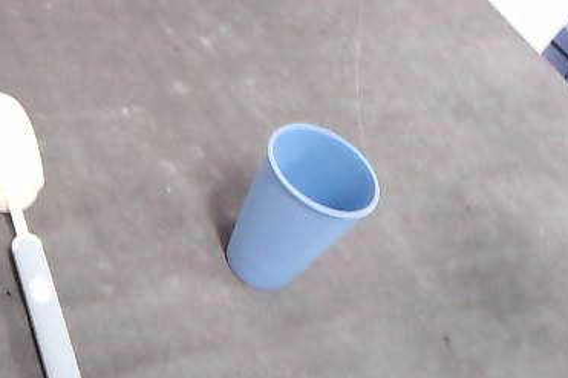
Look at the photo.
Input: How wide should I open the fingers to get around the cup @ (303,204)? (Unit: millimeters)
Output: about 72 millimetres
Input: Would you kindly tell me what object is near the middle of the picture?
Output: A blue cup
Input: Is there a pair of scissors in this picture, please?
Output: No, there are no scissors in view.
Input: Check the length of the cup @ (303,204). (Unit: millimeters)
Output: about 123 millimetres
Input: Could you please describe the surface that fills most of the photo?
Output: It is a flat, greyish-brown surface with some pale marks and scuffs.
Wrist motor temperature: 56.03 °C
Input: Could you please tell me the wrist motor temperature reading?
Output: 56.03 °C
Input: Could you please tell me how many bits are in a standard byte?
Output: Eight bits
